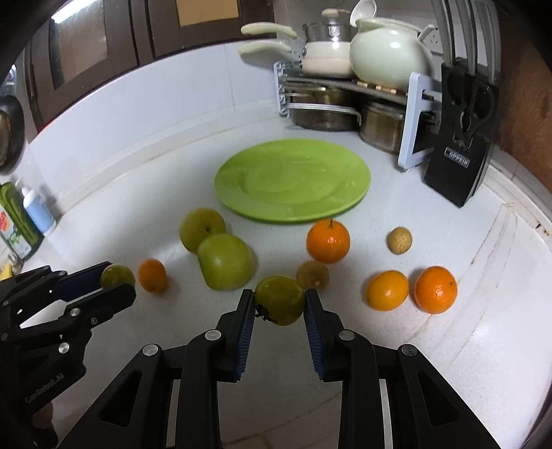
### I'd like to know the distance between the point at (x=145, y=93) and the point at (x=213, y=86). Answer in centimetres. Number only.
17.5

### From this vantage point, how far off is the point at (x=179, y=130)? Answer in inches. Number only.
17.6

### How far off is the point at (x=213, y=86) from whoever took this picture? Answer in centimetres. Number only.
42.1

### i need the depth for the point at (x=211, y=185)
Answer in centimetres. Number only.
31.4

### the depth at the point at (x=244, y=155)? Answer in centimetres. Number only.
33.8

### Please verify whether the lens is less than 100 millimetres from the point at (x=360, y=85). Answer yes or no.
No

